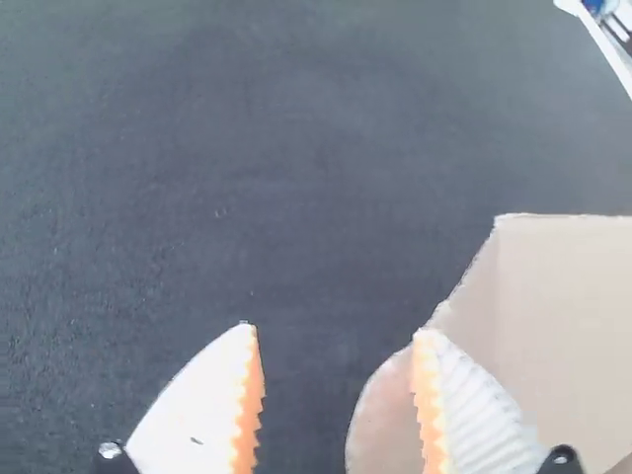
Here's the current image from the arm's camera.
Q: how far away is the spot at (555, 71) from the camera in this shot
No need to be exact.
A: About 59 centimetres from the camera.
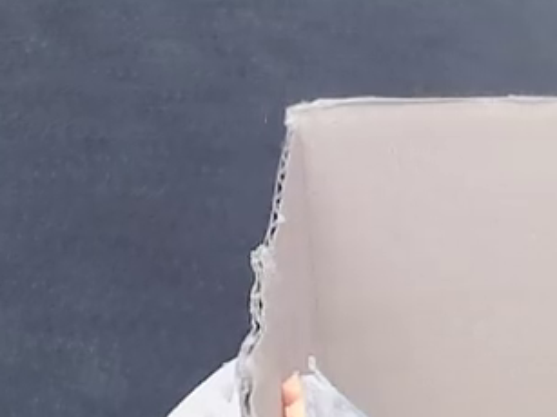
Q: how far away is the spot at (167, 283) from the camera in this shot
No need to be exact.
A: About 31 centimetres from the camera.
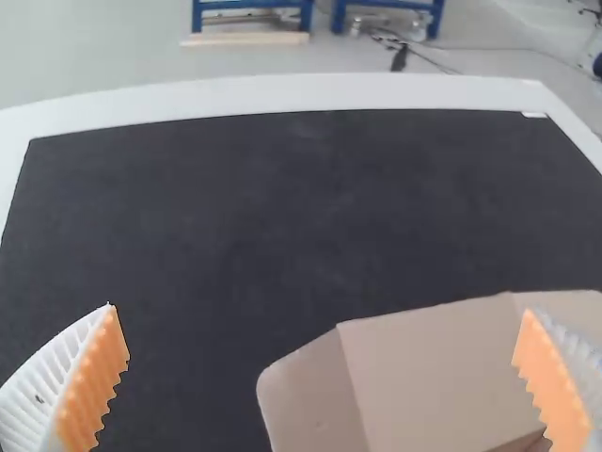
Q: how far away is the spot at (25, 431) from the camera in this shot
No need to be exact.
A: About 8 centimetres from the camera.
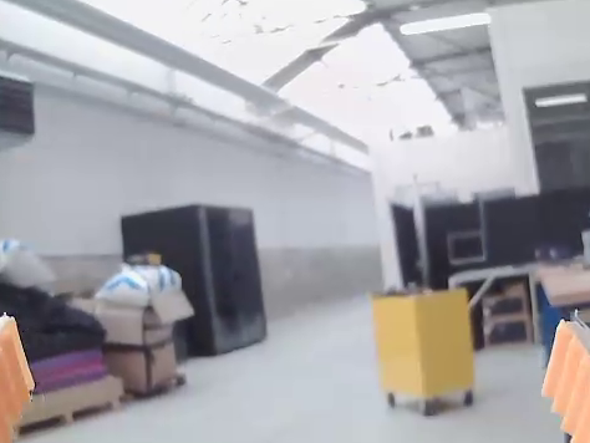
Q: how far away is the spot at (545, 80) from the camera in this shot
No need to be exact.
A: About 488 centimetres from the camera.
